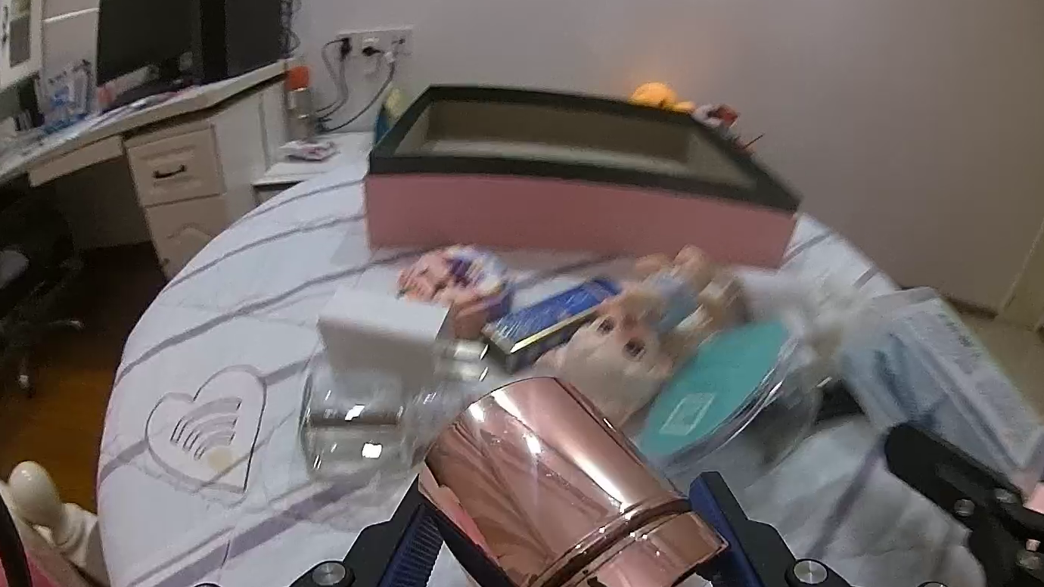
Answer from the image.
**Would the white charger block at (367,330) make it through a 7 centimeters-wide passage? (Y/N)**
Y

